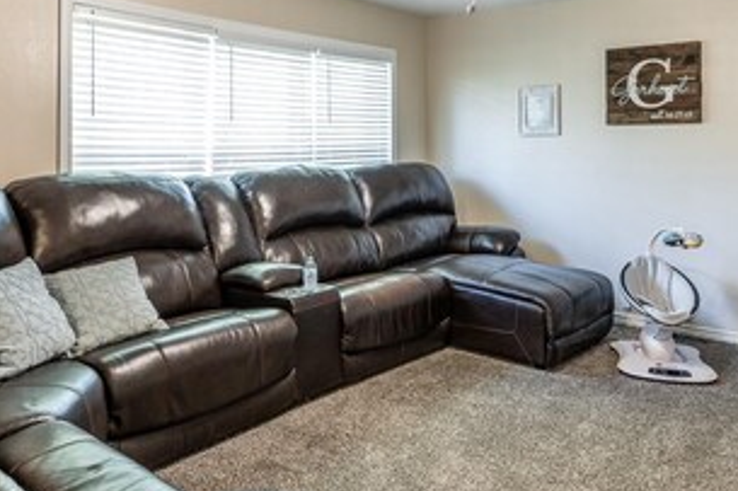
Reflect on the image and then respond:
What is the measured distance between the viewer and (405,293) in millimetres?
3752

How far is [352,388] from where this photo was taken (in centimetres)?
348

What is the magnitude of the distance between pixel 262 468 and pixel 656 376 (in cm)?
220

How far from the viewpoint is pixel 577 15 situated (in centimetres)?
469

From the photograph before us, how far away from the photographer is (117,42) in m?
3.57

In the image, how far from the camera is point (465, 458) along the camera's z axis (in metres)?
2.72

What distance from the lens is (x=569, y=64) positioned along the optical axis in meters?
4.76

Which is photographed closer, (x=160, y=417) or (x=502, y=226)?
(x=160, y=417)

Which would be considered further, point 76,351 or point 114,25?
point 114,25

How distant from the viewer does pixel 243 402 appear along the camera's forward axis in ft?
9.57

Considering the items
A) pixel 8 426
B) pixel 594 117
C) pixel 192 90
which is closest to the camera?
pixel 8 426

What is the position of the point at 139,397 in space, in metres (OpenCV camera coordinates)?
(-0.85, 0.56, 2.47)

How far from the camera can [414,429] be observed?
2987mm

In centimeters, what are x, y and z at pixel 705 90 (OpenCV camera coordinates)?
(221, -102, 420)

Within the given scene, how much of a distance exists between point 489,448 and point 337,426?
2.26 ft

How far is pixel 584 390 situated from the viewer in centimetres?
342

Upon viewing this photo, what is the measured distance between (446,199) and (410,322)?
1.61 metres

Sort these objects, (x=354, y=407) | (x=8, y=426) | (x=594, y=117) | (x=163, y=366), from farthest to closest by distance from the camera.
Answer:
1. (x=594, y=117)
2. (x=354, y=407)
3. (x=163, y=366)
4. (x=8, y=426)

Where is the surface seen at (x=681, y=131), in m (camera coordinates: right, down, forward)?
(2.10, -0.77, 4.32)

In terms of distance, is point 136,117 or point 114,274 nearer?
point 114,274

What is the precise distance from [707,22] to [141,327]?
154 inches

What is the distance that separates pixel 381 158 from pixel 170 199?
2343 mm

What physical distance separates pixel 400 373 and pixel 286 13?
100 inches
